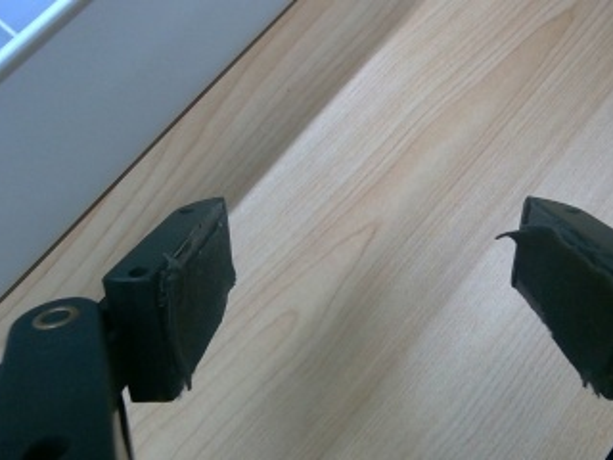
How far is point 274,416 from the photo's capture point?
0.518 ft

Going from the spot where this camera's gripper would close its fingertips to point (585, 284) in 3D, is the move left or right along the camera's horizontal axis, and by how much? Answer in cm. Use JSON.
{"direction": "right", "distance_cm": 3.4}

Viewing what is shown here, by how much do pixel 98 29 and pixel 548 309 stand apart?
0.14 metres

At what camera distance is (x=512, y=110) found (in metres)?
0.18

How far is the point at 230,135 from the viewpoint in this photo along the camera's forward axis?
0.18m

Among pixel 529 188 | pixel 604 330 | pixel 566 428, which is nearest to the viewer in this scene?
pixel 604 330

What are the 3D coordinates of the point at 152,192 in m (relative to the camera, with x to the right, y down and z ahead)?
(-0.064, -0.016, 0.180)

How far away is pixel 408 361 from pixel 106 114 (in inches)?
5.51

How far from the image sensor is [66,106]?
128 millimetres

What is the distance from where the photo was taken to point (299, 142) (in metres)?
0.18

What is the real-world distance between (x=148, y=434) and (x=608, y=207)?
8.12 inches

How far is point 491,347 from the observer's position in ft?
0.52

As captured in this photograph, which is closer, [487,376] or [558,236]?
[558,236]

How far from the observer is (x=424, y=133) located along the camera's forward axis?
0.18m

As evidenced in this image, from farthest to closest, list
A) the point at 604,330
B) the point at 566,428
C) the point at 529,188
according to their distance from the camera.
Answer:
the point at 529,188, the point at 566,428, the point at 604,330

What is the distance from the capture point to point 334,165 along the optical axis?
0.18m

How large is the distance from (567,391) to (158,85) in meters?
0.19

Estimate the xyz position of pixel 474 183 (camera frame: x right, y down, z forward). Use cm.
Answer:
(7.2, -2.0, 17.2)

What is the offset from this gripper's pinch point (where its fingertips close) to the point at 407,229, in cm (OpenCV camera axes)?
(2.2, -0.2, 6.0)

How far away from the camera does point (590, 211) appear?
16.6 centimetres

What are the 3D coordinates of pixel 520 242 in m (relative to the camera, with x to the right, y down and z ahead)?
(0.054, 0.003, 0.101)

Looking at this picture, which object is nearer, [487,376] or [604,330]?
[604,330]

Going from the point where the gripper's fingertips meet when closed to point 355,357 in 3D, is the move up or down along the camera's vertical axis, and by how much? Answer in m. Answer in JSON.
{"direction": "down", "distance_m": 0.047}

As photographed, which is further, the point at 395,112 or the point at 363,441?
the point at 395,112

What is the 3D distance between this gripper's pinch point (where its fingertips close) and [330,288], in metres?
0.06

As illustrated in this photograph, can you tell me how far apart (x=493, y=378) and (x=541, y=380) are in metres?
0.02
